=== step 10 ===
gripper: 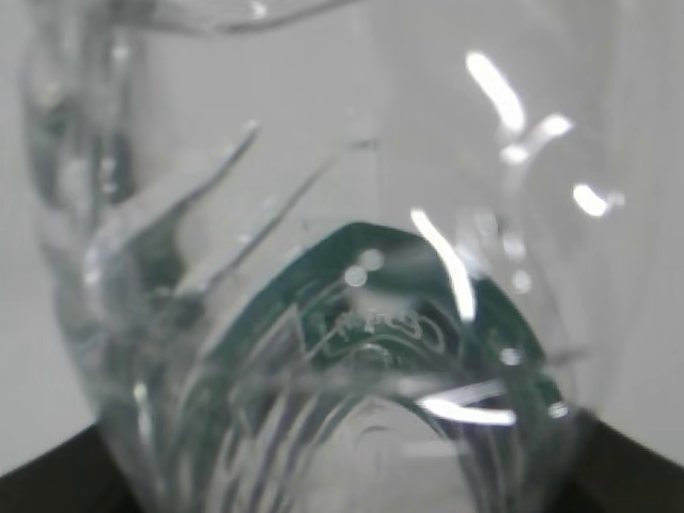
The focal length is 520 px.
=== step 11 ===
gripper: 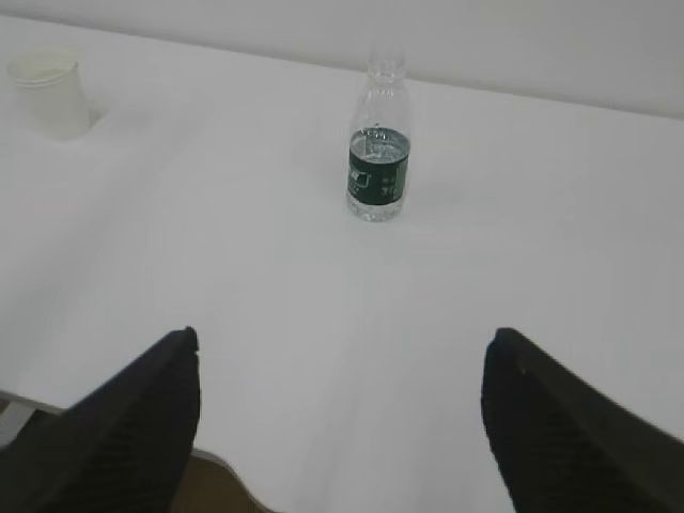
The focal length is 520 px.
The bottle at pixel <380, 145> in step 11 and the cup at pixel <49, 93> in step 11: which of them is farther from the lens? the cup
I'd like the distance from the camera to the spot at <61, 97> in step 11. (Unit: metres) 0.595 meters
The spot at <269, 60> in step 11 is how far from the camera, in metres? 0.764 meters
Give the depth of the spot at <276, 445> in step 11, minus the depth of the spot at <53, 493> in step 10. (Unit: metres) 0.317 meters
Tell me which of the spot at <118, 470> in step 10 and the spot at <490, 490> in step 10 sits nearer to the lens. the spot at <118, 470> in step 10
